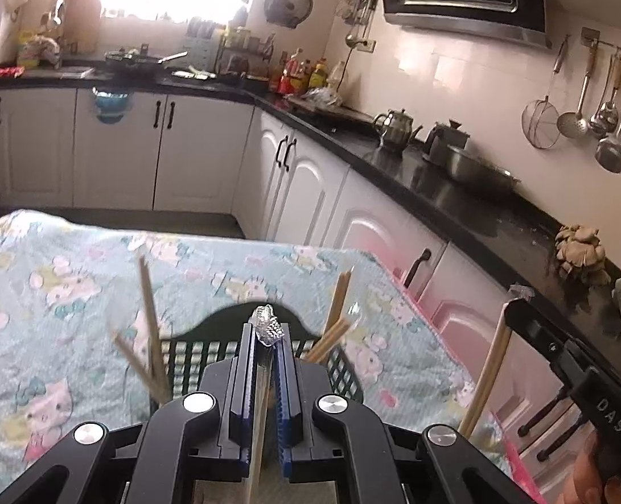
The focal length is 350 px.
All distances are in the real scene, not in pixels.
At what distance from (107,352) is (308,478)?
378 millimetres

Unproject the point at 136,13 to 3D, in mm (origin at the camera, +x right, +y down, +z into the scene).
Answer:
(-941, -1383, 1482)

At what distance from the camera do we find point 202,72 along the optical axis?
169.7 centimetres

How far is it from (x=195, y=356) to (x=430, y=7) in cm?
154.8

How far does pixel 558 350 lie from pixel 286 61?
6.860 ft

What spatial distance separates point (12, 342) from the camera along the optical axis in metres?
0.299

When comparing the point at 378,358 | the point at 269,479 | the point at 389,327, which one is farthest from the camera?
the point at 389,327

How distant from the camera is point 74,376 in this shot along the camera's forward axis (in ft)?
1.004

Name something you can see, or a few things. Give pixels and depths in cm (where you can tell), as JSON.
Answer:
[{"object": "cartoon-print tablecloth", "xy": [48, 300], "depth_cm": 37.8}, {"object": "dark green slotted utensil basket", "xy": [202, 355]}]

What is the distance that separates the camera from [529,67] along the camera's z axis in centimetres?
91.3

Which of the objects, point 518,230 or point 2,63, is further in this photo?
point 2,63

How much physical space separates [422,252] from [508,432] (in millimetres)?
403

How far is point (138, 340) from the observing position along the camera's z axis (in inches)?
15.26

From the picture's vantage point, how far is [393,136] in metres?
1.134

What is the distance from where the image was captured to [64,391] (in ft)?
0.932

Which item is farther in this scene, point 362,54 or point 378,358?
point 362,54

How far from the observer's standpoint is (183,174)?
1.577m

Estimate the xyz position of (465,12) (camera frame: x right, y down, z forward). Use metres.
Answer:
(0.625, -0.892, 1.010)
